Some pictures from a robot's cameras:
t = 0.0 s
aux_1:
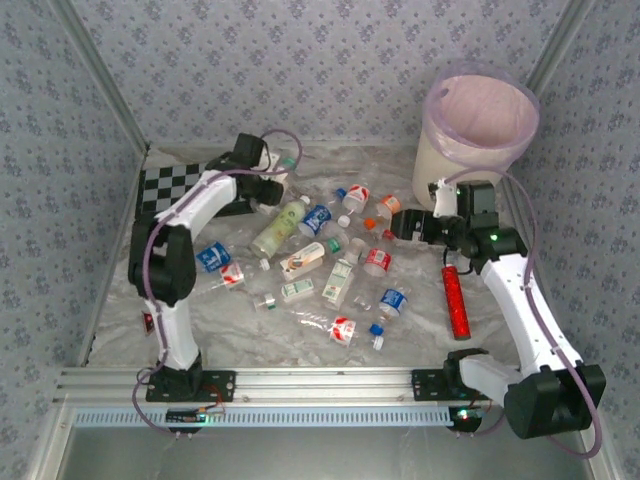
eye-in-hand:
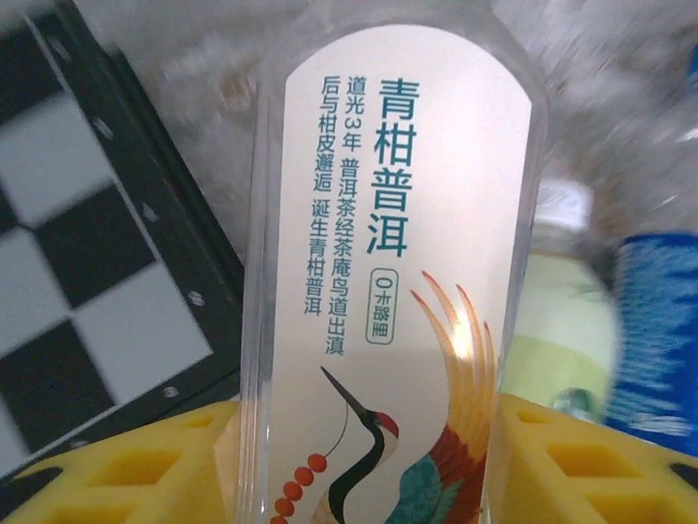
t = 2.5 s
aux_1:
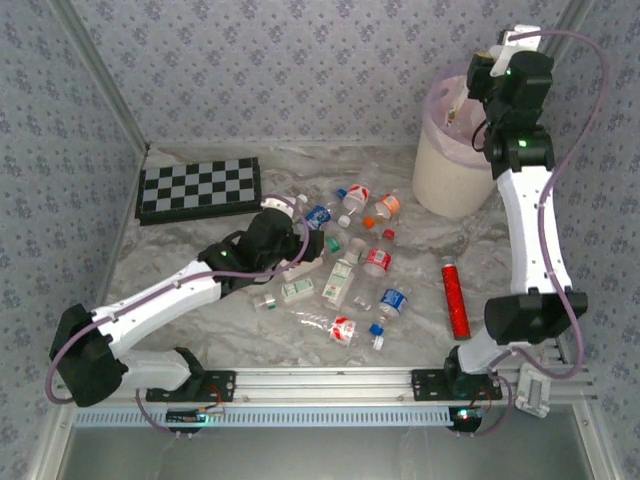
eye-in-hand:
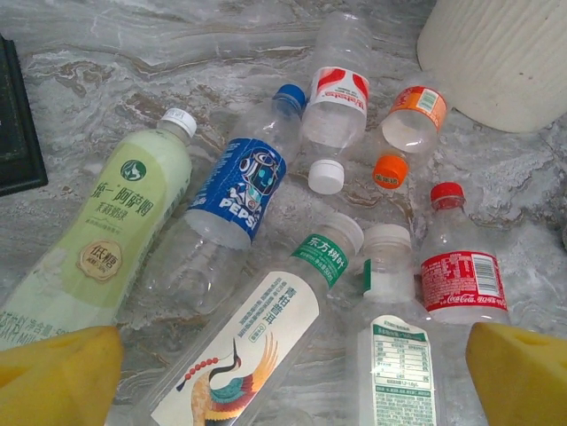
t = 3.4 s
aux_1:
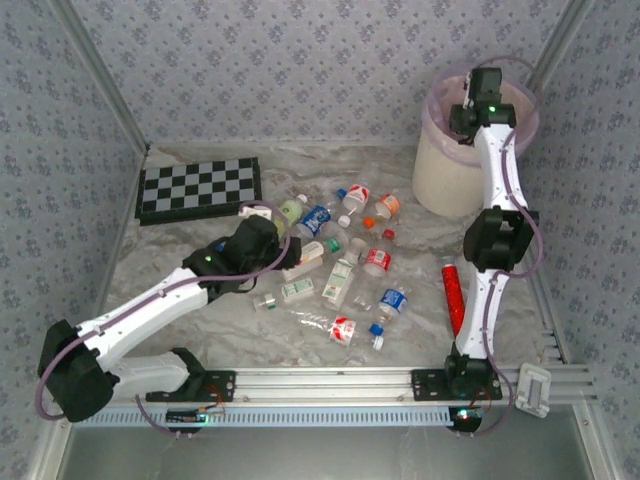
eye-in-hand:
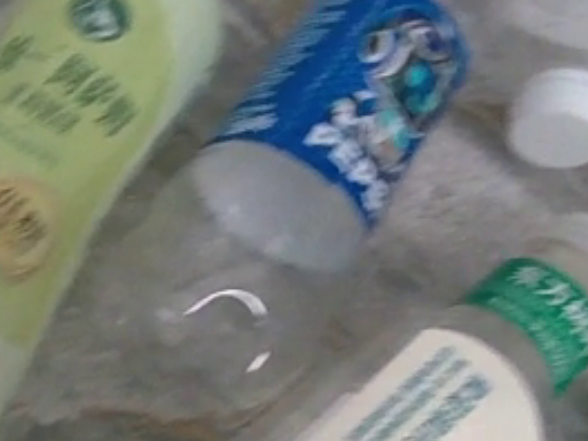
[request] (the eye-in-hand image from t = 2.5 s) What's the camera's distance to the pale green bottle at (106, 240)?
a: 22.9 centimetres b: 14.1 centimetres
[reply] a: 22.9 centimetres
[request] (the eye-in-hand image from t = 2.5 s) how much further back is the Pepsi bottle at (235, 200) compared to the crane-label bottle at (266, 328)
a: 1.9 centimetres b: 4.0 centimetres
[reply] b: 4.0 centimetres
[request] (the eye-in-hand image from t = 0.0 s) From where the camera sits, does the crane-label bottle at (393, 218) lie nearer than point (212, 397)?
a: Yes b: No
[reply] a: Yes
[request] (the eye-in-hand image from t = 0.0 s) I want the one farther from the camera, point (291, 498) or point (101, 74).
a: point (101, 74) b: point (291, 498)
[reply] a: point (101, 74)
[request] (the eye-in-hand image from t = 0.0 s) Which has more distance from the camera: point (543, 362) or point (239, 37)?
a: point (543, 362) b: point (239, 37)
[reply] b: point (239, 37)
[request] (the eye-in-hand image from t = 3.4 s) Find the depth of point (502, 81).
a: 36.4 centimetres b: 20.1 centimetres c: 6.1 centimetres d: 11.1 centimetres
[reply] a: 36.4 centimetres
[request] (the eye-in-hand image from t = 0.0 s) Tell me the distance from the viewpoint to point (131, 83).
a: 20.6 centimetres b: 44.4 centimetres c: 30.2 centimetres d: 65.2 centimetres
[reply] a: 20.6 centimetres
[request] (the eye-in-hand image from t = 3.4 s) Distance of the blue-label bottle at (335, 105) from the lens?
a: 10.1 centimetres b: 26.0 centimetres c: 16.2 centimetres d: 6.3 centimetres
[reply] b: 26.0 centimetres
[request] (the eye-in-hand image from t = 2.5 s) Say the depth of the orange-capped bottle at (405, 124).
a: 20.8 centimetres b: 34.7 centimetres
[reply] b: 34.7 centimetres
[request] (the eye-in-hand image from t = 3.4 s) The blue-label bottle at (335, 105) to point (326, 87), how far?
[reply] 0.7 centimetres
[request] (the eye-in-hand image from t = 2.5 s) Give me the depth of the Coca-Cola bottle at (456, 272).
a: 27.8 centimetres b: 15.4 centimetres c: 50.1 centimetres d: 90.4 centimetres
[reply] a: 27.8 centimetres
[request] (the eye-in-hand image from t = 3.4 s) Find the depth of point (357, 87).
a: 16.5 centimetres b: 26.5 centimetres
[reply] b: 26.5 centimetres
